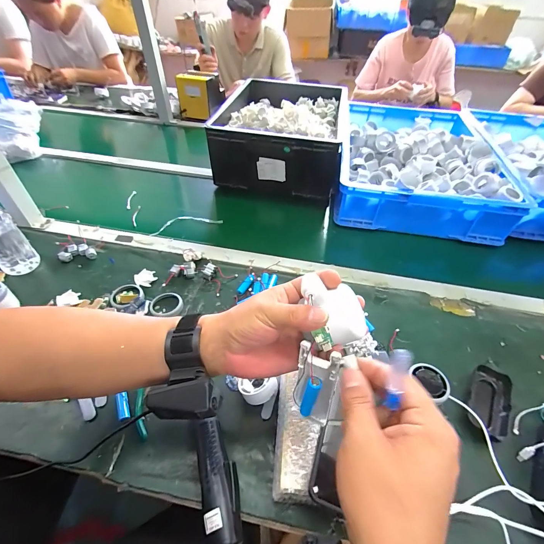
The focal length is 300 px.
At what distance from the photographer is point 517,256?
29.94 inches

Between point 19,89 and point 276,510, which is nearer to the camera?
point 276,510

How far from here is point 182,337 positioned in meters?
0.29

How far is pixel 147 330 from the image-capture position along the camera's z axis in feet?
1.01

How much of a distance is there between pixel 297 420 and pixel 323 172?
598mm

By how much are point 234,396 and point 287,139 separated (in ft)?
1.89

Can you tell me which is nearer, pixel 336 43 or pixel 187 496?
pixel 187 496

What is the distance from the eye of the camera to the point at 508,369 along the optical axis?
19.53 inches

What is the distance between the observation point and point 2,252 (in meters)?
0.56

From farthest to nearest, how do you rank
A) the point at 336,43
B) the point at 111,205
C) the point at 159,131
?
the point at 336,43 > the point at 159,131 > the point at 111,205

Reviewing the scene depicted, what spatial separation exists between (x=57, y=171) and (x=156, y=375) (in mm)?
983

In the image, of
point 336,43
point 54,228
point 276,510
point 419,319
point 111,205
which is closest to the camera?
point 276,510

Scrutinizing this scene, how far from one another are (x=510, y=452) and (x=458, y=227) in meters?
0.47

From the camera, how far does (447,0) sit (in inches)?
44.05

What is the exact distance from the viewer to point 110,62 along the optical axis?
1414mm

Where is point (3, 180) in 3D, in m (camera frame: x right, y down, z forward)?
(-0.554, -0.189, 0.616)

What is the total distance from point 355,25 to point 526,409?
98.11 inches

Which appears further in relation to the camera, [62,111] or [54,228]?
[62,111]

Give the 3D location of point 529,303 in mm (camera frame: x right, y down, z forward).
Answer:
(510, 61, 579)

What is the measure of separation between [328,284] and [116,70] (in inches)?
67.17

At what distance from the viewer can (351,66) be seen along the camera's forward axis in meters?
2.33

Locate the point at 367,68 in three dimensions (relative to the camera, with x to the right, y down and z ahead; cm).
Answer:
(47.3, -101.2, 145.1)

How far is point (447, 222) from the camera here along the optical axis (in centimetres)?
69.1
